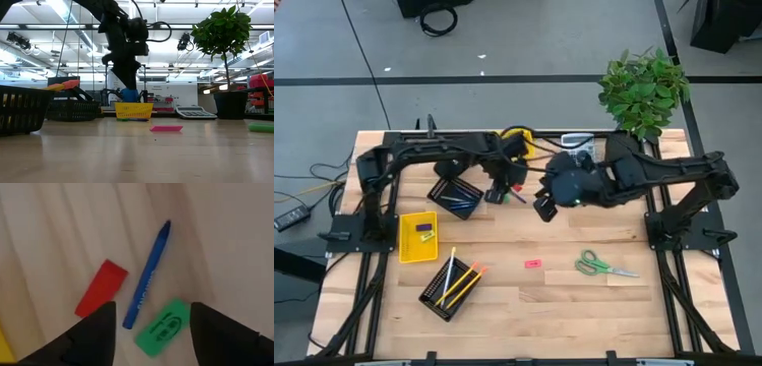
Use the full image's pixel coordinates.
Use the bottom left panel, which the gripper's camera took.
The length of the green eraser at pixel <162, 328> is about fifty-two millimetres.
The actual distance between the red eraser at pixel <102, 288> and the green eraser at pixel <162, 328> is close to fifty-six millimetres.
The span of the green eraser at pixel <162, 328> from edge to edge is twenty millimetres.
